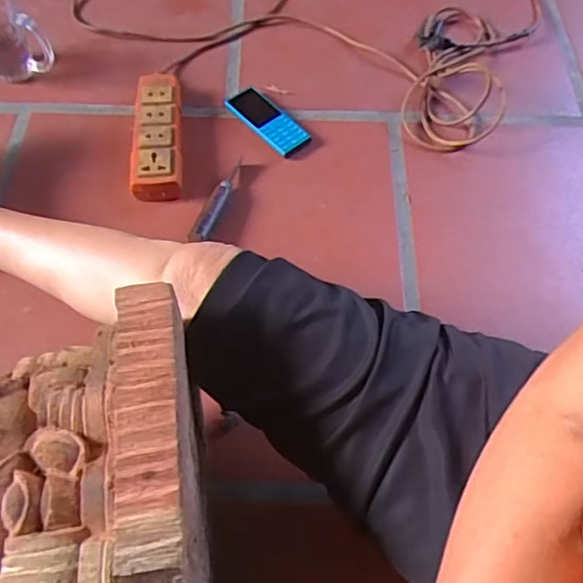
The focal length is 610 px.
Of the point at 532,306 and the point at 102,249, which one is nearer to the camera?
the point at 102,249

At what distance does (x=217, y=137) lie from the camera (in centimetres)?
84.1

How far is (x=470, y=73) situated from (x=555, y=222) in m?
0.25

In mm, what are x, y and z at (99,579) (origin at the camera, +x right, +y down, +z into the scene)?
(-116, 175, 367)

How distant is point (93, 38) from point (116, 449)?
2.449 ft

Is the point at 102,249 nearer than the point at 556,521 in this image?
No

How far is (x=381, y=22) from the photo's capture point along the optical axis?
107.3 cm

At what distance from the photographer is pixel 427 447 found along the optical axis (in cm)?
44.3

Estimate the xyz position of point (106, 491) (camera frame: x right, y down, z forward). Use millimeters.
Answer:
(-119, 129, 390)

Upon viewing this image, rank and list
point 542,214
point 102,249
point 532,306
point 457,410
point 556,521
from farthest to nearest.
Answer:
point 542,214 → point 532,306 → point 102,249 → point 457,410 → point 556,521

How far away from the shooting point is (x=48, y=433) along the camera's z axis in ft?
1.35

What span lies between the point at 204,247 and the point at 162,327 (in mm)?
120

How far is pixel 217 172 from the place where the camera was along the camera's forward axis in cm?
84.0

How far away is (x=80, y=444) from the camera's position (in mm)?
411

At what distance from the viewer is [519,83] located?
2.900 feet

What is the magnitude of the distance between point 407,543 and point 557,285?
41.2cm

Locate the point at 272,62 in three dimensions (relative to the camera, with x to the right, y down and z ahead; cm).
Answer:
(-2.8, -33.9, 89.8)

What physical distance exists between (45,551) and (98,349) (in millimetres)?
141

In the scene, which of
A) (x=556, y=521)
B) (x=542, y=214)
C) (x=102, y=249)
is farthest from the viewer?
(x=542, y=214)

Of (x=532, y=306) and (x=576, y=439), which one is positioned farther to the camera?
(x=532, y=306)

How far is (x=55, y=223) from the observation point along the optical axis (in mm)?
648

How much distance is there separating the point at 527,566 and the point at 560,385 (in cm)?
9.2

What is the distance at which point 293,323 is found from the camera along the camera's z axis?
48.8 centimetres
